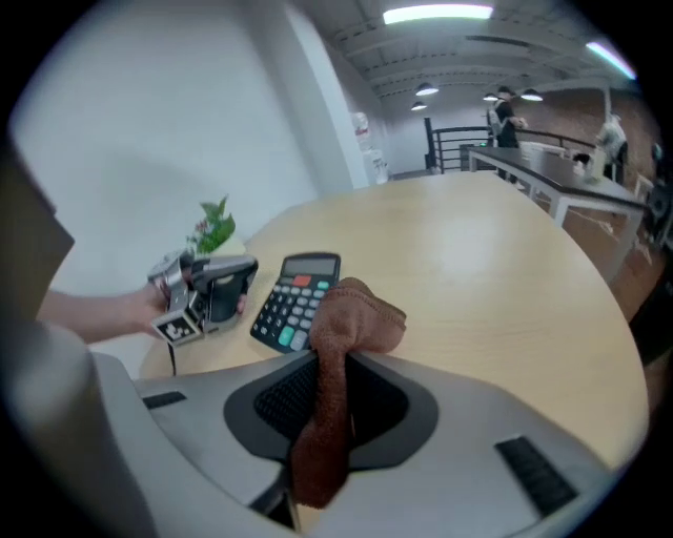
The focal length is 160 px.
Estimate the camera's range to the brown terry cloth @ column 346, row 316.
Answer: 4.3 in
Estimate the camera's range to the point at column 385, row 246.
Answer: 11.1 in
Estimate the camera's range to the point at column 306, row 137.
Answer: 38.4 in
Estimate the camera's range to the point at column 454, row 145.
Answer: 92.3 in
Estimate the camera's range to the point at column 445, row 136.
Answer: 87.0 in
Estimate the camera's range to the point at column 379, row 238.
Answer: 12.2 in
